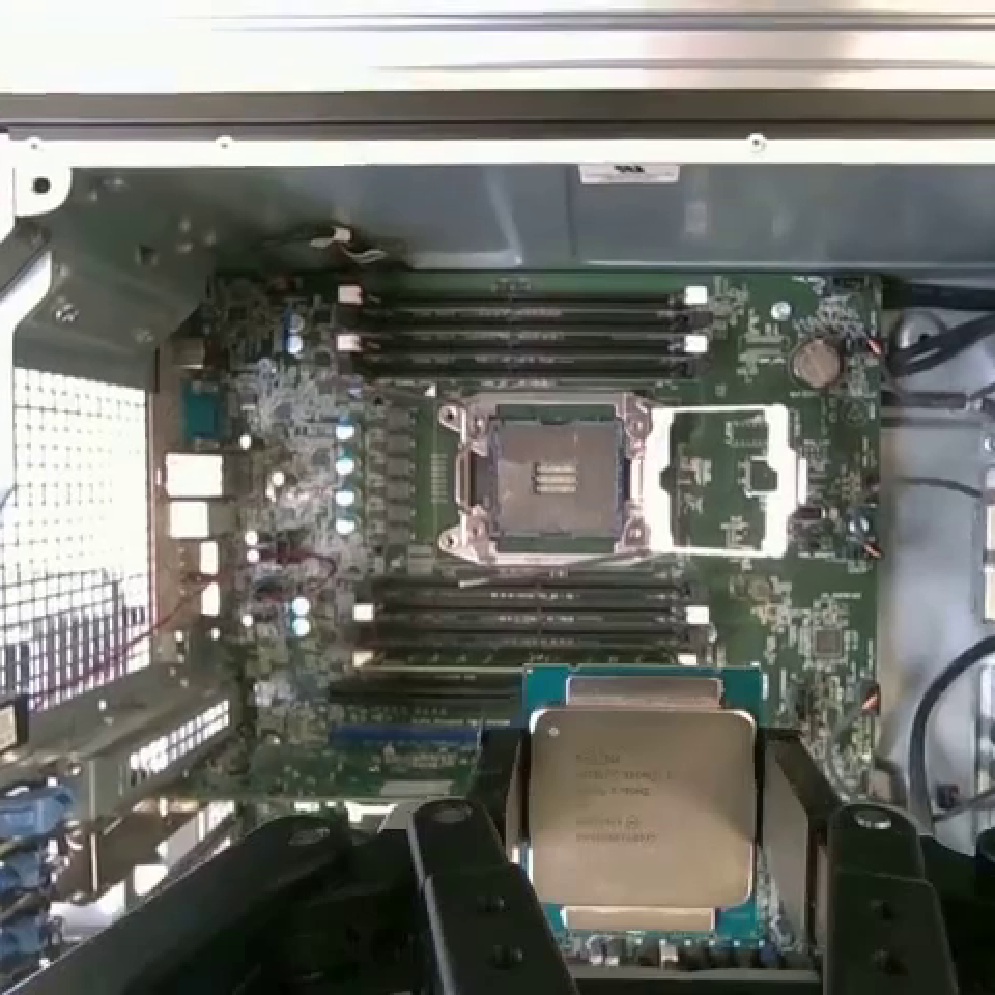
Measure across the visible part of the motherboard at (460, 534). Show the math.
Real size ≈ 28.6 cm
Opposite edges: (228, 539), (875, 527)
Size in pixels = √((875 - 228)² + (539 - 527)²) = 647 px
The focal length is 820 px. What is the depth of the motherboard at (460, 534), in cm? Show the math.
Distance from the camera = focal length × real size / size in pixels = 820 × 28.6 / 647 = 36.2 cm
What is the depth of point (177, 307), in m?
0.30
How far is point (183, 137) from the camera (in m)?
0.21
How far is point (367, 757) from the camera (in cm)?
34.4
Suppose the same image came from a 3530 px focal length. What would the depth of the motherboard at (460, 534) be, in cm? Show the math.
Distance from the camera = focal length × real size / size in pixels = 3530 × 28.6 / 647 = 156.0 cm
